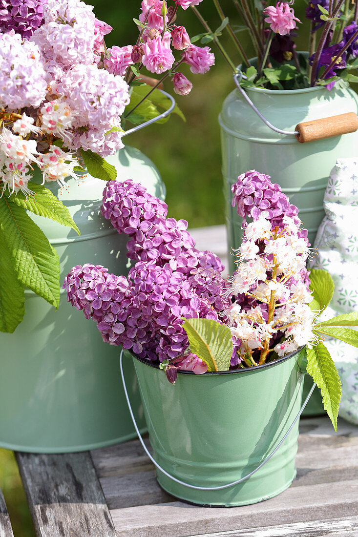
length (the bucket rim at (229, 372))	136 mm
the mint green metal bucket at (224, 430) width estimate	121 mm
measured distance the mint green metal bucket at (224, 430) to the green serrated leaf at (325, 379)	92 mm
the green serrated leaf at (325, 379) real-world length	69 mm
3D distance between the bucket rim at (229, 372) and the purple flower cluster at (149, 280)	95 mm
